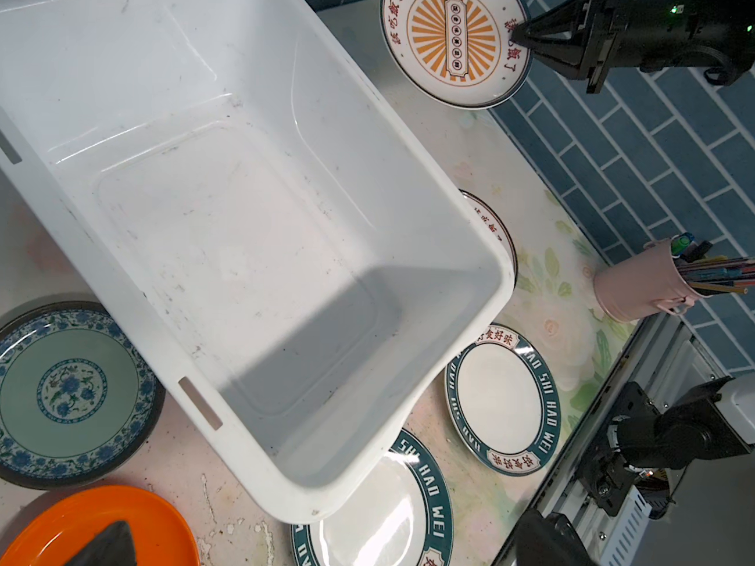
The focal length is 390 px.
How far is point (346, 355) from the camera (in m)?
0.45
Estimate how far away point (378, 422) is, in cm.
29.4
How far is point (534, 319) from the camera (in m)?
0.58
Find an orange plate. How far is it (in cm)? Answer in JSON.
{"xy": [57, 534], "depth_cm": 30.9}
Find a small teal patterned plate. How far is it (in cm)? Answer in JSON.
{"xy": [61, 389], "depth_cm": 34.8}
